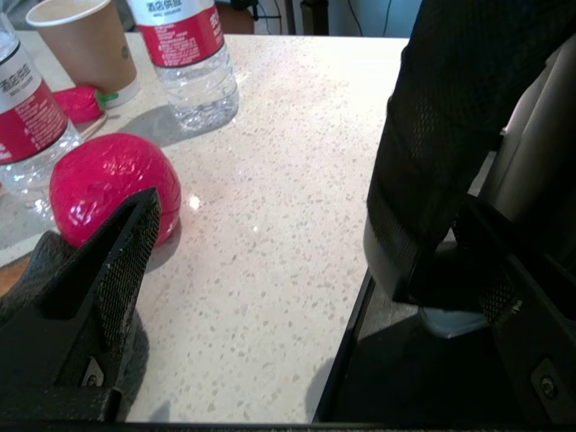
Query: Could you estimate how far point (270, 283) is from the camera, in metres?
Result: 0.238 m
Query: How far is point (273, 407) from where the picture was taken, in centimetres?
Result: 19.1 cm
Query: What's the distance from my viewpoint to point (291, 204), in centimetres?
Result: 28.0 cm
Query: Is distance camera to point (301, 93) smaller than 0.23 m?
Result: No
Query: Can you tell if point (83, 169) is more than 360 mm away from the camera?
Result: No
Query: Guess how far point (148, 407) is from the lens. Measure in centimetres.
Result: 19.6 cm
